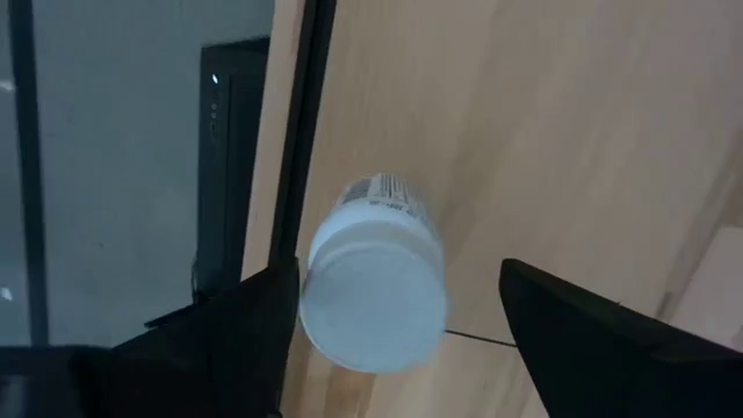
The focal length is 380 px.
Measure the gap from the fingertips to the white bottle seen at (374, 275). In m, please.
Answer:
0.011 metres.
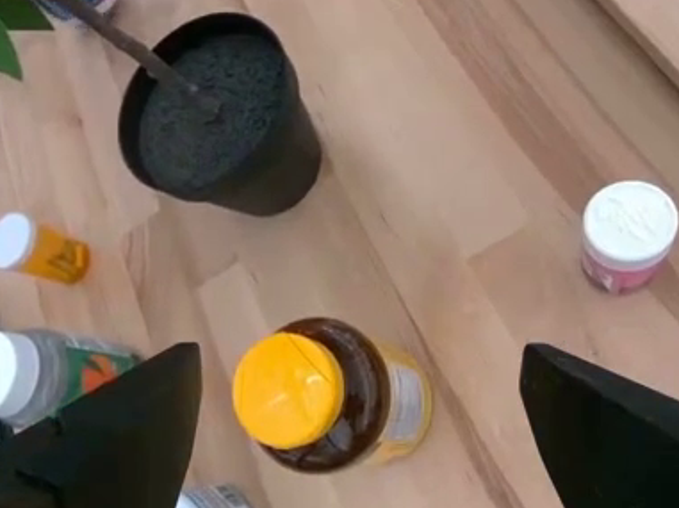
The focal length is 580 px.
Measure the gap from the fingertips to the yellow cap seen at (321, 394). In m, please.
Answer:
0.130 metres.
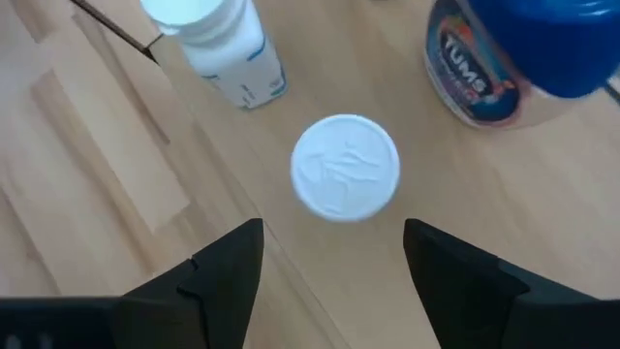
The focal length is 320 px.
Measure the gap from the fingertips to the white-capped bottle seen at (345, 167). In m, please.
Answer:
0.022 metres.
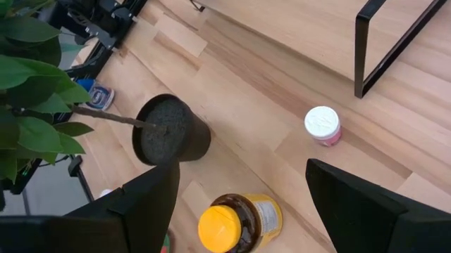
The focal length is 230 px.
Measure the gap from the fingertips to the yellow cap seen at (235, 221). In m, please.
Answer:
0.152 metres.
